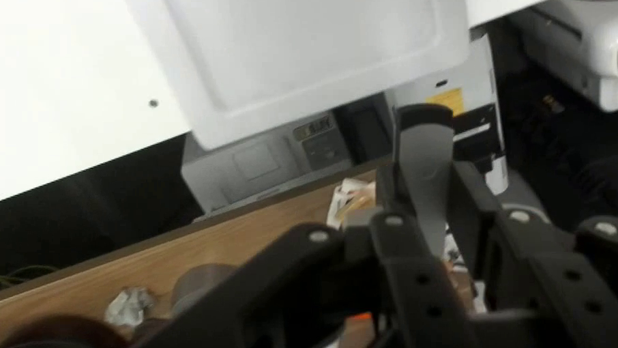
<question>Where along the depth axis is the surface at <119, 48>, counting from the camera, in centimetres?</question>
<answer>Around 45 cm.</answer>
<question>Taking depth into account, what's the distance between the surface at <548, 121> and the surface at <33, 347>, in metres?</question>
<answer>Somewhere around 1.06 m.</answer>
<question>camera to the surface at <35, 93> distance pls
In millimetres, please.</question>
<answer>The surface at <35, 93> sits about 461 mm away.</answer>
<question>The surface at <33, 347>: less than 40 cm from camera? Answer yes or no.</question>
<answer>no</answer>
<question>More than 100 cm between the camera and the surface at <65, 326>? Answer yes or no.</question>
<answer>no</answer>
